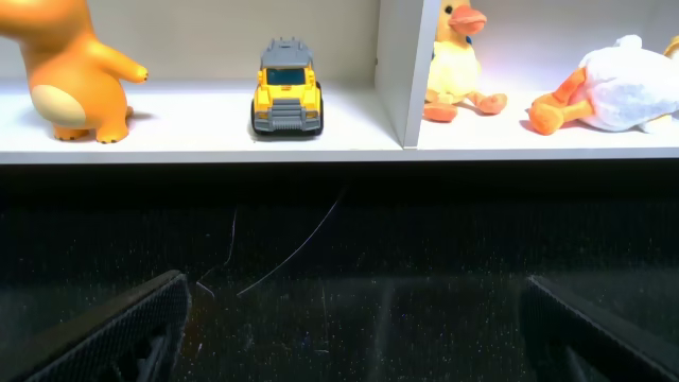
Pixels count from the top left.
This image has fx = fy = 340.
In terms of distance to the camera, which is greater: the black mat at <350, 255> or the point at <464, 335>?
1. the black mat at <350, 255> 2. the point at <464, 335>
1

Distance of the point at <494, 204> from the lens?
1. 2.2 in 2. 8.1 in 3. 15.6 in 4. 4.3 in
3

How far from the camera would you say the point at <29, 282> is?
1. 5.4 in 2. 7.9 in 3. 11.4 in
3

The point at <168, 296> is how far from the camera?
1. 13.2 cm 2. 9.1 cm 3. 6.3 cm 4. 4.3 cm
2

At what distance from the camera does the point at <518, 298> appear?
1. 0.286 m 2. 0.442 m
1

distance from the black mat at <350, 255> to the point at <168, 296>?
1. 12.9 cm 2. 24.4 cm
2

